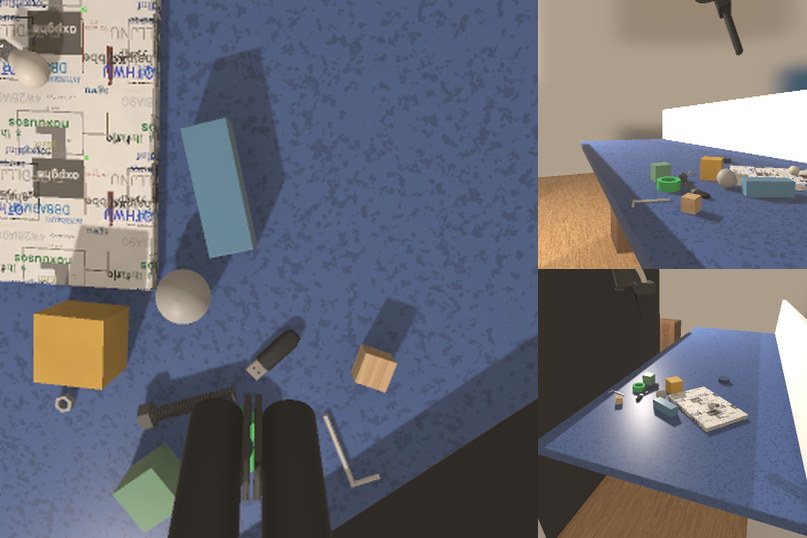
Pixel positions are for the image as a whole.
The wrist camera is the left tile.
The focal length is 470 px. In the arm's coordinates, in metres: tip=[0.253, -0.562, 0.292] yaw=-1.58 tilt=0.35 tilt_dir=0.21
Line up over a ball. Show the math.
Ball: pixel (183, 296)
Going straight down, the gripper lands at: (283, 268)
Error right in the picture: about -0.067 m
Error up in the picture: about -0.018 m
Picture right, in the arm's axes = (cos(yaw), sin(yaw)) = (cos(-1.58), sin(-1.58)) = (-0.009, -1.000)
Picture up, in the arm's axes = (-sin(yaw), cos(yaw)) = (1.000, -0.009)
Move = error right * picture right + error up * picture up = -0.067 * (-0.009, -1.000) + (-0.018) * (1.000, -0.009) = (-0.017, 0.067) m
Target = tip + move = (0.253, -0.562) + (-0.017, 0.067) = (0.236, -0.495) m
Length of the move = sqrt((-0.017)^2 + 0.067^2) = 0.069 m
Lined up before moving (within 0.02 m)? 0.069 >= 0.02, so no
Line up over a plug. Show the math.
Plug: pixel (273, 354)
Going straight down, the gripper lands at: (283, 268)
Error right in the picture: about -0.005 m
Error up in the picture: about -0.065 m
Picture right, in the arm's axes = (cos(yaw), sin(yaw)) = (cos(-1.58), sin(-1.58)) = (-0.009, -1.000)
Picture up, in the arm's axes = (-sin(yaw), cos(yaw)) = (1.000, -0.009)
Move = error right * picture right + error up * picture up = -0.005 * (-0.009, -1.000) + (-0.065) * (1.000, -0.009) = (-0.065, 0.006) m
Target = tip + move = (0.253, -0.562) + (-0.065, 0.006) = (0.188, -0.556) m
Length of the move = sqrt((-0.065)^2 + 0.006^2) = 0.065 m
Lined up before moving (within 0.02 m)? 0.065 >= 0.02, so no
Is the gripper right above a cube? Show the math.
Cube: pixel (79, 343)
Going straight down, the gripper lands at: (283, 268)
Error right in the picture: about -0.138 m
Error up in the picture: about -0.051 m
Picture right, in the arm's axes = (cos(yaw), sin(yaw)) = (cos(-1.58), sin(-1.58)) = (-0.009, -1.000)
Picture up, in the arm's axes = (-sin(yaw), cos(yaw)) = (1.000, -0.009)
Move = error right * picture right + error up * picture up = -0.138 * (-0.009, -1.000) + (-0.051) * (1.000, -0.009) = (-0.050, 0.138) m
Target = tip + move = (0.253, -0.562) + (-0.050, 0.138) = (0.203, -0.424) m
Length of the move = sqrt((-0.050)^2 + 0.138^2) = 0.147 m
Lined up (within 0.02 m)? 0.147 >= 0.02, so no
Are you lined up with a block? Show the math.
Block: pixel (218, 187)
Going straight down, the gripper lands at: (283, 268)
Error right in the picture: about -0.046 m
Error up in the picture: about 0.057 m
Picture right, in the arm's axes = (cos(yaw), sin(yaw)) = (cos(-1.58), sin(-1.58)) = (-0.009, -1.000)
Picture up, in the arm's axes = (-sin(yaw), cos(yaw)) = (1.000, -0.009)
Move = error right * picture right + error up * picture up = -0.046 * (-0.009, -1.000) + 0.057 * (1.000, -0.009) = (0.057, 0.045) m
Target = tip + move = (0.253, -0.562) + (0.057, 0.045) = (0.310, -0.517) m
Length of the move = sqrt(0.057^2 + 0.045^2) = 0.073 m
Lined up (within 0.02 m)? 0.073 >= 0.02, so no
